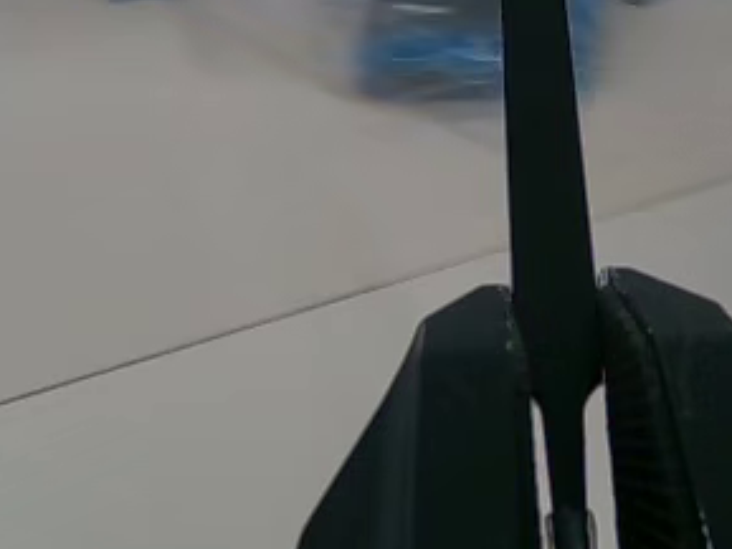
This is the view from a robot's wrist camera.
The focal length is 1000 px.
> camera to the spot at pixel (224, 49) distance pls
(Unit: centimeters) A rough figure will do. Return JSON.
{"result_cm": 37}
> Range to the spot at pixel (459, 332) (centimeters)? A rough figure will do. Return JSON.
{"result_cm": 8}
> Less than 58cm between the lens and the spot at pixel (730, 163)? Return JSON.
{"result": true}
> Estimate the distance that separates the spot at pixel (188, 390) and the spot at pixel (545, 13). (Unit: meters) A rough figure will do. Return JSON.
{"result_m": 0.16}
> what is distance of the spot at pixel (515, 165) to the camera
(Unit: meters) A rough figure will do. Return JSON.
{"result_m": 0.10}
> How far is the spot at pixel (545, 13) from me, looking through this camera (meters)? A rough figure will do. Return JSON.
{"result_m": 0.11}
